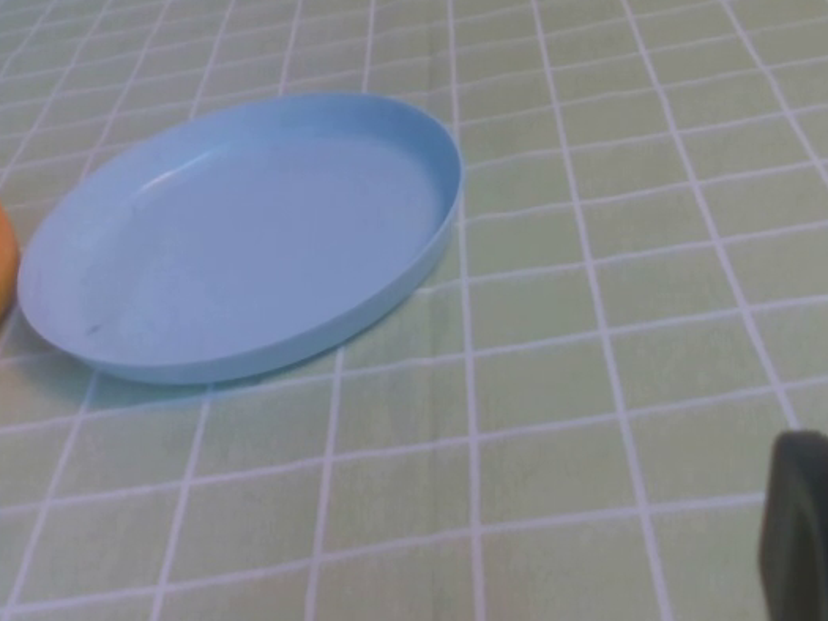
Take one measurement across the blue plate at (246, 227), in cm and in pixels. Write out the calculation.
Actual span: about 18.0 cm
Edge pixels: (22, 312), (461, 173)
Span in the image = sqrt((461 - 22)^2 + (312 - 173)^2) = 460 px
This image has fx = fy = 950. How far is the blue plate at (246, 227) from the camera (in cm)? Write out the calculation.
Distance from the camera = focal length * actual span / span in the image = 950 * 18.0 / 460 = 37.2 cm
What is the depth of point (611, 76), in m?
0.46
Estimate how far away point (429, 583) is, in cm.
26.6
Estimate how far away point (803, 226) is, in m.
0.36
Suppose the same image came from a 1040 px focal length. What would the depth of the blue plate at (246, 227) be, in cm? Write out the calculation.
Distance from the camera = focal length * actual span / span in the image = 1040 * 18.0 / 460 = 40.7 cm
